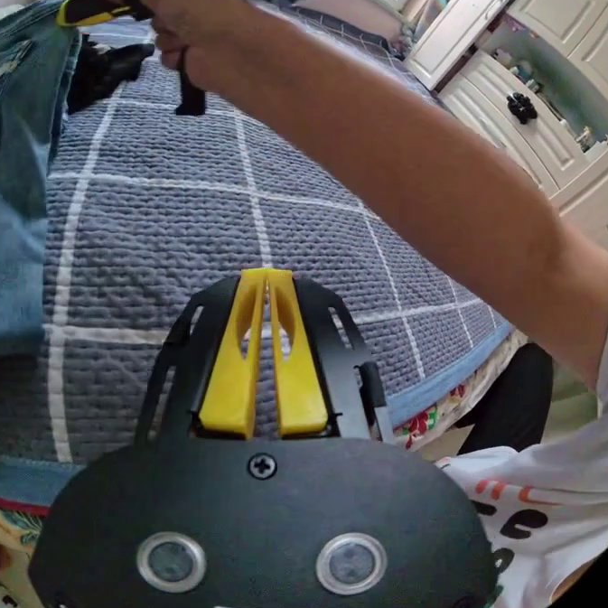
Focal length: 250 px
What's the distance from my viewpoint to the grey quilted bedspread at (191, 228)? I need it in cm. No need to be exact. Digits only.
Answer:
21
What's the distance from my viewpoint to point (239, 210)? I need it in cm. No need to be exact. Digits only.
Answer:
24
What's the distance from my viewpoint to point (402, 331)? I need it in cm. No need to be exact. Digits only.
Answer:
31
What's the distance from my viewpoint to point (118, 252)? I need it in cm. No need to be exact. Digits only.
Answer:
17
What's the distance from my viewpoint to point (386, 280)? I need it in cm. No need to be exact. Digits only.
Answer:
32
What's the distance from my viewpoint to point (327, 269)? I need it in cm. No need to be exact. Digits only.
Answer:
27
